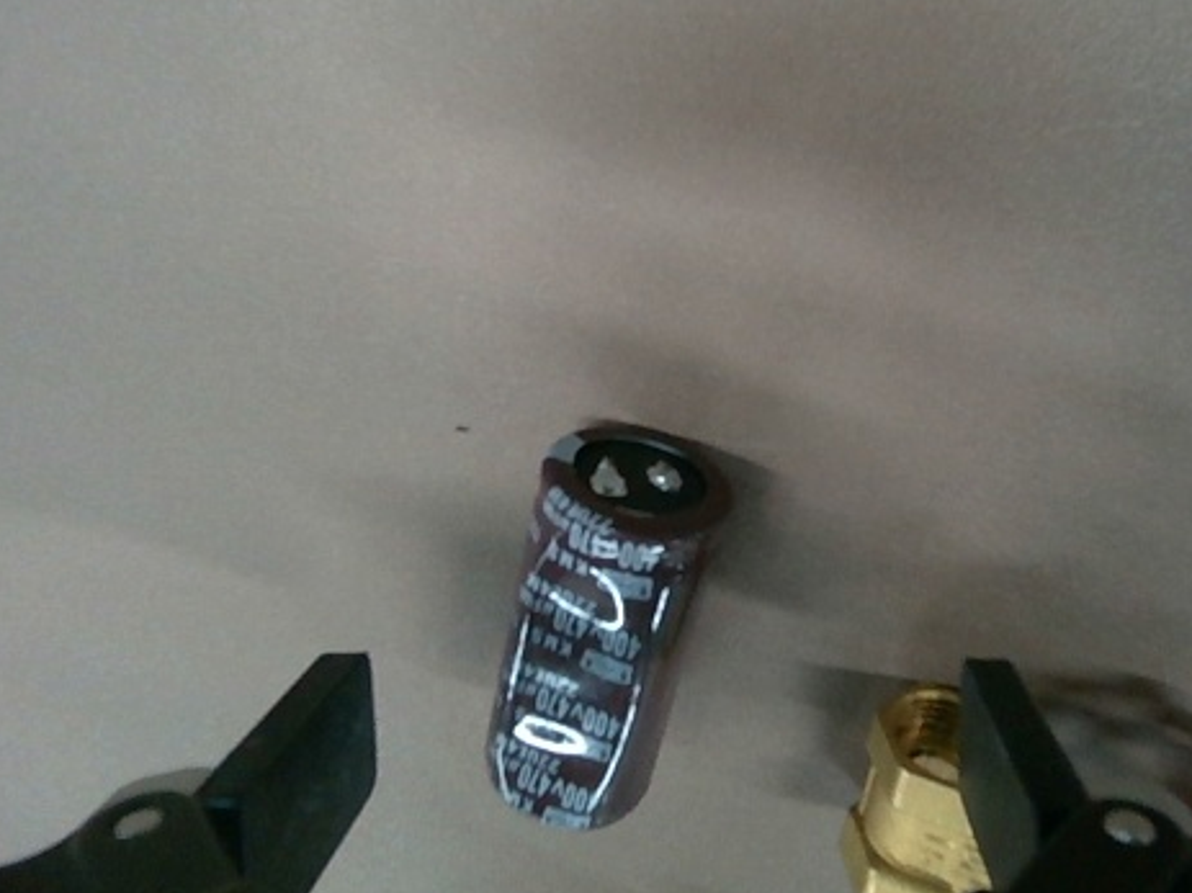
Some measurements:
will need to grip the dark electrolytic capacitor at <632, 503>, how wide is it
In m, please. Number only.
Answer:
0.024
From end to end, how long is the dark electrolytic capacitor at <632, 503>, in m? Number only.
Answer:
0.066
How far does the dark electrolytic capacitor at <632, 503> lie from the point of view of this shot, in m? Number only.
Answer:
0.147
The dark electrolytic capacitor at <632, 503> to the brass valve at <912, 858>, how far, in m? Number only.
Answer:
0.082
